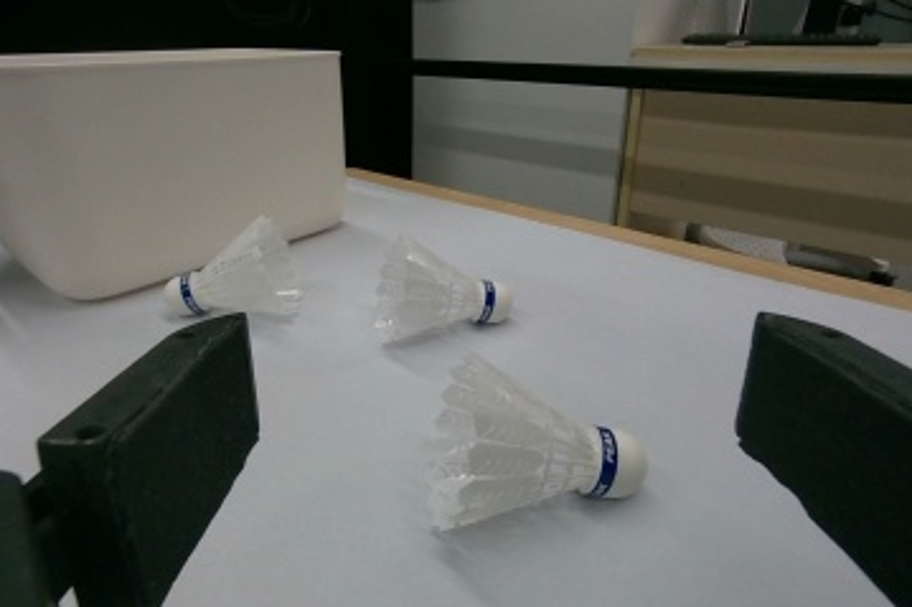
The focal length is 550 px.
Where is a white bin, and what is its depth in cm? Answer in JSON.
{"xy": [133, 151], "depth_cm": 34.5}
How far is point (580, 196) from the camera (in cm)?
159.9
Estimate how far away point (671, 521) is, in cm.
20.0
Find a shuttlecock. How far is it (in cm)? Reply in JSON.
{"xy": [519, 458], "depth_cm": 18.3}
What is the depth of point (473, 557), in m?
0.19
